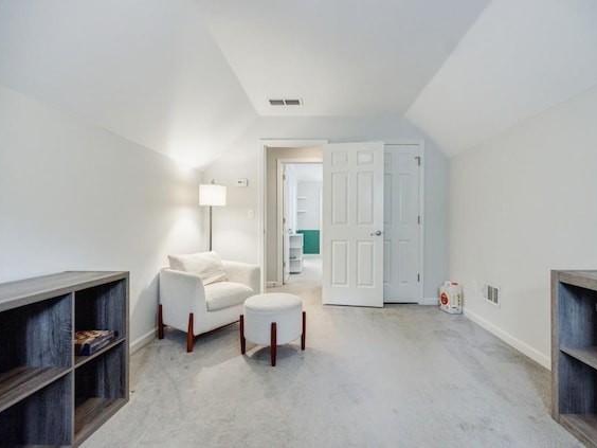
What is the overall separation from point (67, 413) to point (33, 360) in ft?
0.93

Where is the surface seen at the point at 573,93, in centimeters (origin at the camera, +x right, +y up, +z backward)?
(178, 84, -176)

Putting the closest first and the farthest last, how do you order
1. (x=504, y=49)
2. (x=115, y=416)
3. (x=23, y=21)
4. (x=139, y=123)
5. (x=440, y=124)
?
(x=23, y=21) < (x=115, y=416) < (x=504, y=49) < (x=139, y=123) < (x=440, y=124)

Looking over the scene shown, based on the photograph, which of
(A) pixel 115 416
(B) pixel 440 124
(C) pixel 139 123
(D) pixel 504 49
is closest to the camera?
(A) pixel 115 416

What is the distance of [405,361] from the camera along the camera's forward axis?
2103mm

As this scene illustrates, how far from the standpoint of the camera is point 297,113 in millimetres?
3619

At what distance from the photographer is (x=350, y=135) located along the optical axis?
3663 millimetres

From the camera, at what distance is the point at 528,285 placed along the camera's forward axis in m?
2.16

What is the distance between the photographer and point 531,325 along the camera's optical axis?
2107mm

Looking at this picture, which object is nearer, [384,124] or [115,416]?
[115,416]

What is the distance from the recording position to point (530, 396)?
1.63 metres

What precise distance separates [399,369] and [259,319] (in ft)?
3.47

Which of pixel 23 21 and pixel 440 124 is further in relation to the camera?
pixel 440 124

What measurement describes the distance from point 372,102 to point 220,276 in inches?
98.6

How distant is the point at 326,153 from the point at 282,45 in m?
1.54

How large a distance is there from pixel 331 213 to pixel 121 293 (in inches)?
95.7

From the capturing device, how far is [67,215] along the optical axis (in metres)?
1.77

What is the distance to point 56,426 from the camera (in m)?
1.35

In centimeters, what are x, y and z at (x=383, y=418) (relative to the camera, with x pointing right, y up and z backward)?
(45, -102, -149)

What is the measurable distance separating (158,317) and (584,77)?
3565mm

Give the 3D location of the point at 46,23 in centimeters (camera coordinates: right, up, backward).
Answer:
(-111, 89, -134)

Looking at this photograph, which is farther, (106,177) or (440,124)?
(440,124)

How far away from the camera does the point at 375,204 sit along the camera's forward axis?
346 cm
